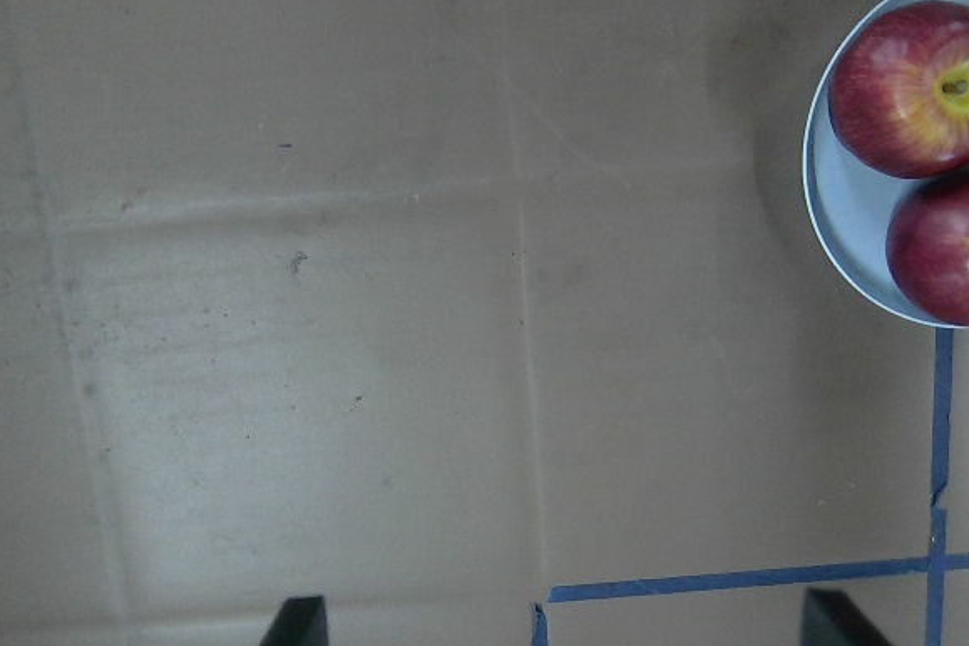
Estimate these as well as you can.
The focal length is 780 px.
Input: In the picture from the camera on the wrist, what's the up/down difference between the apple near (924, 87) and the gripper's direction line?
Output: 14.5 centimeters up
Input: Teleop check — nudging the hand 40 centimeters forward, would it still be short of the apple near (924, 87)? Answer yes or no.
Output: no
